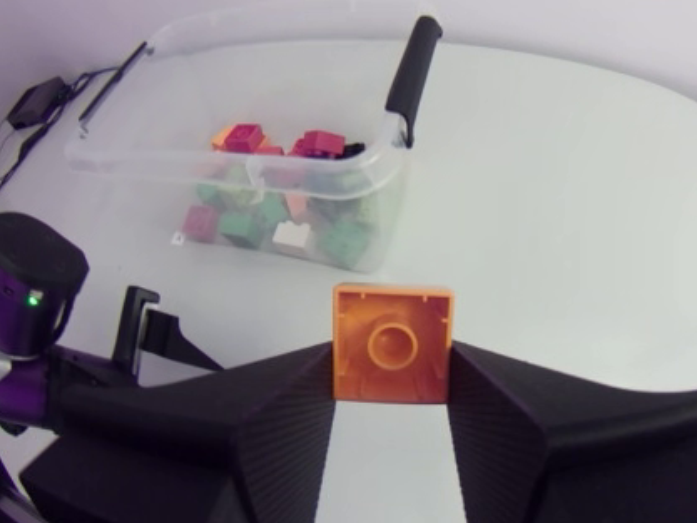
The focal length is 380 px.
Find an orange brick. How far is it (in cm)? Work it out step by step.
Location: (391, 340)
Edge pixels: (334, 343), (450, 346)
Size in the image = sqrt((450 - 334)**2 + (346 - 343)**2) = 116 px
Actual size ~ 3.2 cm
Depth = focal length * actual size / size in the image = 380 * 3.2 / 116 = 10.5 cm
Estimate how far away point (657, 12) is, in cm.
35.9
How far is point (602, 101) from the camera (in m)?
0.426
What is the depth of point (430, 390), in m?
0.099
